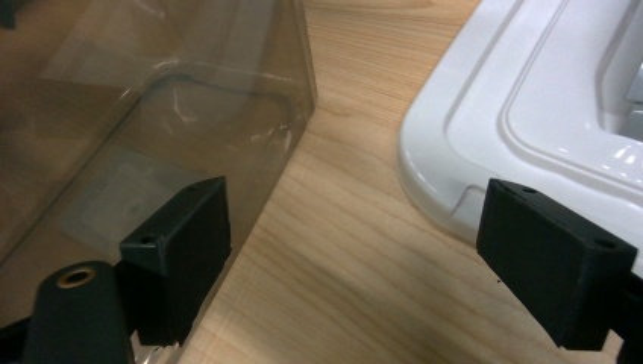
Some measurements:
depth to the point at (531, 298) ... 7.3 cm
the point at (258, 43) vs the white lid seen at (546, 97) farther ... the point at (258, 43)
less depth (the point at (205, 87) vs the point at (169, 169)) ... the point at (169, 169)
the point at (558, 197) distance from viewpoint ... 11.9 cm
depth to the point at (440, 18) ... 18.6 cm
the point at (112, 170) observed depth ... 17.9 cm
